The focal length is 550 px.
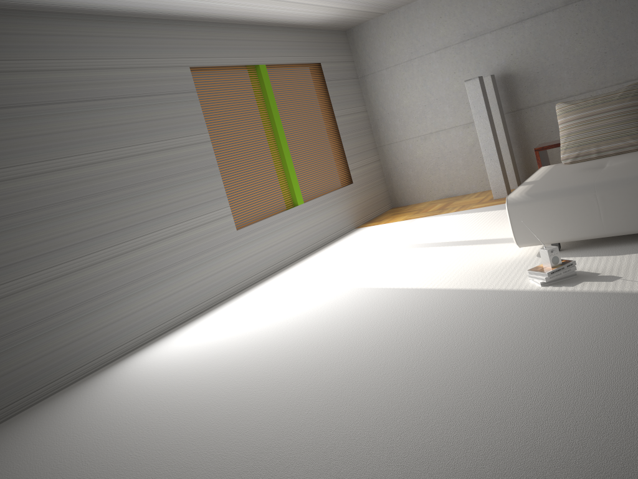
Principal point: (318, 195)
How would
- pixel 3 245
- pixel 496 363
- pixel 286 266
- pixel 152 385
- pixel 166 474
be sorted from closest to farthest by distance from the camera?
pixel 166 474
pixel 496 363
pixel 152 385
pixel 3 245
pixel 286 266

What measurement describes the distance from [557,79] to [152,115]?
5562 mm

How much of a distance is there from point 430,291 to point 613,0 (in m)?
5.29

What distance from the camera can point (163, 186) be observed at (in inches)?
221

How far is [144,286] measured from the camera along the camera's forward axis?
5232mm

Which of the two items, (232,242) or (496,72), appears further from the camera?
(496,72)

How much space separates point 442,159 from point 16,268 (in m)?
6.46

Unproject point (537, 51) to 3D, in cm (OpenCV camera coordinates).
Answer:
(311, -205, 783)

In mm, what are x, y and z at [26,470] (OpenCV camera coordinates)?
(-1658, 1558, 3122)

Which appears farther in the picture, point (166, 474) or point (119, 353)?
point (119, 353)

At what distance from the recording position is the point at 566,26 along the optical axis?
7.57 m

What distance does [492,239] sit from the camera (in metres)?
5.47

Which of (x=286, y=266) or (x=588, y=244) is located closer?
(x=588, y=244)

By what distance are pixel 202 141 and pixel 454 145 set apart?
434 centimetres

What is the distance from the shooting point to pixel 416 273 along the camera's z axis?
498cm

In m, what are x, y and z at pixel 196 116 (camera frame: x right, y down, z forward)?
(-1.37, -0.89, 6.17)

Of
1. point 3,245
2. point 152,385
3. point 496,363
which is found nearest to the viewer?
point 496,363

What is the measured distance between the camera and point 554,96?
7837mm

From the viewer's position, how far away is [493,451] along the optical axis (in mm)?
2141

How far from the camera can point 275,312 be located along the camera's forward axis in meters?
5.00

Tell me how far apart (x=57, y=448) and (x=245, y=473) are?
1525 mm

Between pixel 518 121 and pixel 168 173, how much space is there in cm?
522

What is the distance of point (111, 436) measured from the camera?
327 cm
